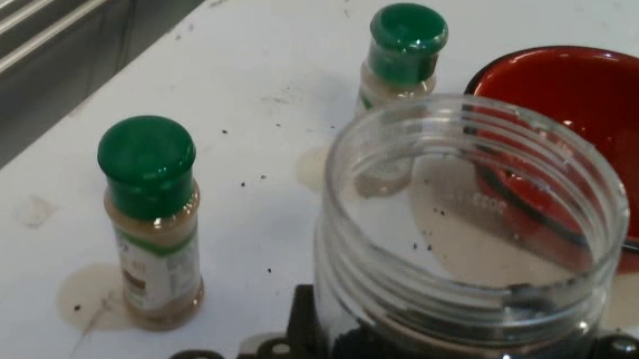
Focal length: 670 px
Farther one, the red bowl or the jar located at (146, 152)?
The red bowl
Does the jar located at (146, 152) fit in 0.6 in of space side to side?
No
